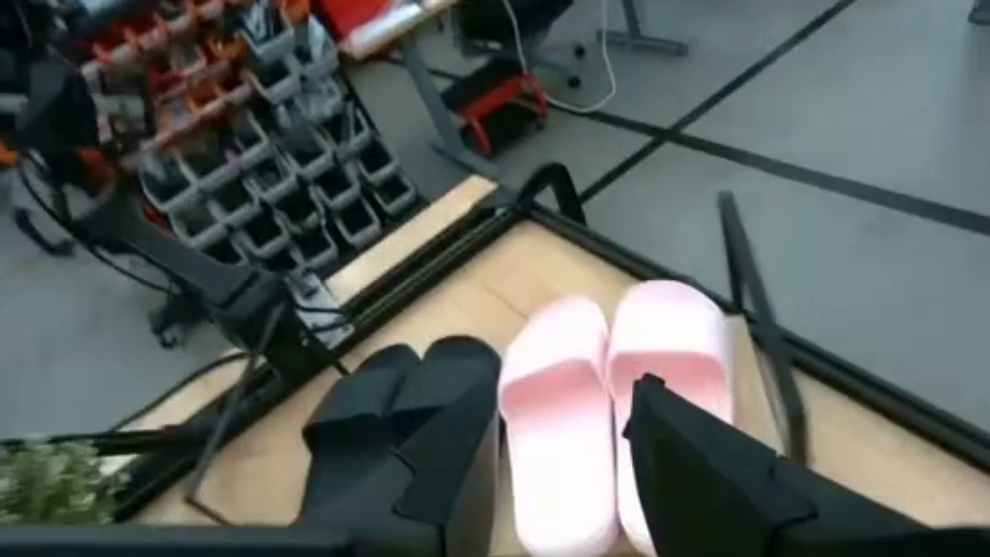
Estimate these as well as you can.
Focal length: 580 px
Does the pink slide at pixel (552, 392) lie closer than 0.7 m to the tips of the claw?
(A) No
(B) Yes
B
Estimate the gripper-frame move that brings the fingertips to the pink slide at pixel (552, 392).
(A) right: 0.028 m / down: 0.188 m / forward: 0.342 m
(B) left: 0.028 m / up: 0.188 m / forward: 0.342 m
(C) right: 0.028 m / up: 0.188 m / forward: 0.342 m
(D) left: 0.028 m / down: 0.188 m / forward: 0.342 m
A
